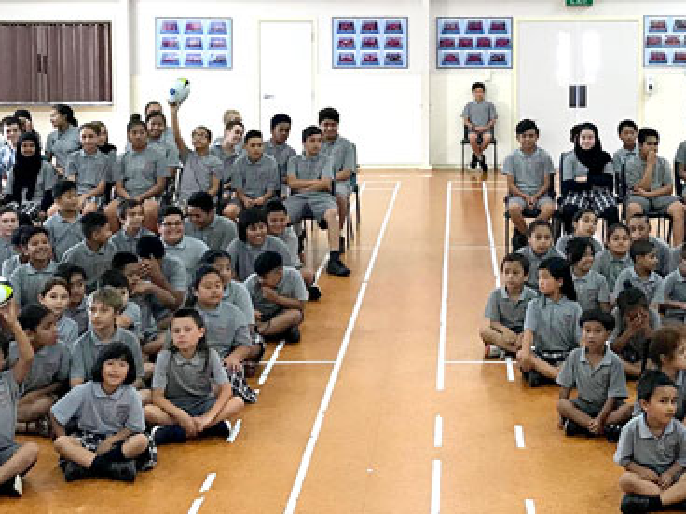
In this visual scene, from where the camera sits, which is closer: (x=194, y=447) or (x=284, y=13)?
(x=194, y=447)

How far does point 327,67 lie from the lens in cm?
2504

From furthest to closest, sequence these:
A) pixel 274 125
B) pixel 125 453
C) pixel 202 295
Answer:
pixel 274 125, pixel 202 295, pixel 125 453

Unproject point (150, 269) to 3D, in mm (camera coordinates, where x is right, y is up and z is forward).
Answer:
(-1353, -85, 12557)

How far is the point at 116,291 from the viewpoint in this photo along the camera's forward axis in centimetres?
1084

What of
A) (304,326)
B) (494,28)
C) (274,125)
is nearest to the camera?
(304,326)

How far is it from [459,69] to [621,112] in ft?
7.68

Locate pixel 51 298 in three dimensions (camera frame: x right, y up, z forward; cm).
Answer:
(-174, -25, 1067)

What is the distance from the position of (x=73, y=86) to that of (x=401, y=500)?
1659 cm

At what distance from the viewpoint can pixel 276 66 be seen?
82.2ft

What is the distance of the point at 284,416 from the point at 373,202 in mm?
10745

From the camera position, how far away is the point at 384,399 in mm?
11419

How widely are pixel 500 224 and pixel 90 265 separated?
24.1ft

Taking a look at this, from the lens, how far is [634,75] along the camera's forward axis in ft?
81.5

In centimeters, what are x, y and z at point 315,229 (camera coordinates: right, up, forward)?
(-29, 29, 1915)

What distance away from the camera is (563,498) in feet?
30.1

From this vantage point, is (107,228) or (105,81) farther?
(105,81)

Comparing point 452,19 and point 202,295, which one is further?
point 452,19

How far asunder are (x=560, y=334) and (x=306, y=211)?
518 centimetres

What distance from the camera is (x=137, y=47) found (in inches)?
989

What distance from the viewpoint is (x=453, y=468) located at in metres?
9.78

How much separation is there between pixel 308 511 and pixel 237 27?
54.6ft

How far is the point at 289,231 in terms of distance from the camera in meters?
15.5
